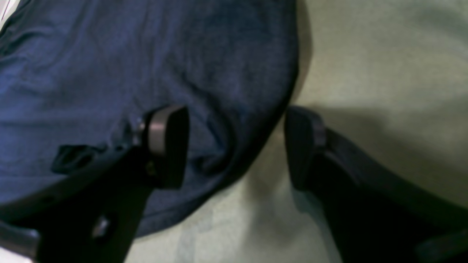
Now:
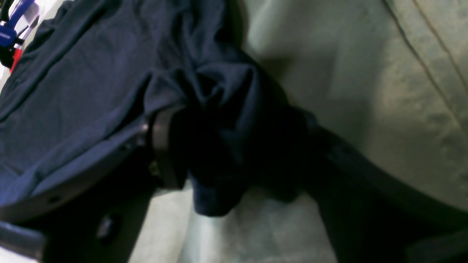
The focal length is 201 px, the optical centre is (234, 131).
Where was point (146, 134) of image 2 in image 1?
on the gripper
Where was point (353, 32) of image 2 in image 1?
out of view
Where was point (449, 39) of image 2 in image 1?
out of view
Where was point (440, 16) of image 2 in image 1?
out of view
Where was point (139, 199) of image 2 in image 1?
on the gripper
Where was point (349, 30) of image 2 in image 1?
out of view
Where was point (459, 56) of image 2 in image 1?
out of view
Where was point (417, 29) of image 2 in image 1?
out of view
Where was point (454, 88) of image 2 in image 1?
out of view
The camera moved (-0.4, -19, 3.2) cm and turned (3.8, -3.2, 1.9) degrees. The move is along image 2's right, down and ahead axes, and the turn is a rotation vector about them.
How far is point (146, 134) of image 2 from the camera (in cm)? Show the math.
Match in image 1: it moves with the camera, so can't triangulate
Depth by eye ≈ 8.0 cm
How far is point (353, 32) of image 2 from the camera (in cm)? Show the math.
Match in image 1: out of view, so can't triangulate
Depth by eye ≈ 11.6 cm
